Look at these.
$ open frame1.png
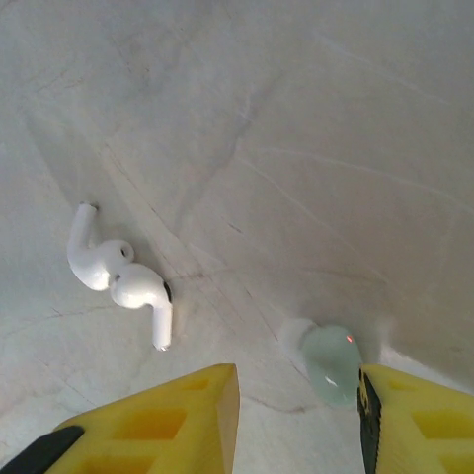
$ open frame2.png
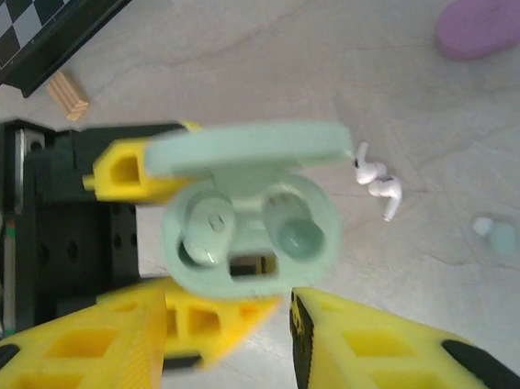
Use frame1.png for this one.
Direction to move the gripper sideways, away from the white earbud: right.
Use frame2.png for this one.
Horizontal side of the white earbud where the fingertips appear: left
